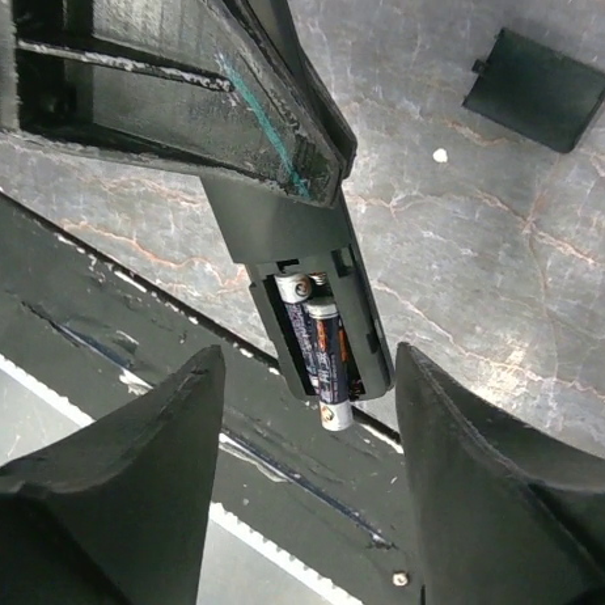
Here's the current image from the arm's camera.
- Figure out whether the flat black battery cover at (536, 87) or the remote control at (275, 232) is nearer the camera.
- The remote control.
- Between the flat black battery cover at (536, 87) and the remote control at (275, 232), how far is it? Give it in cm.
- 17.4 cm.
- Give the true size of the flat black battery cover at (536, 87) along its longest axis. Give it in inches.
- 2.4 in.
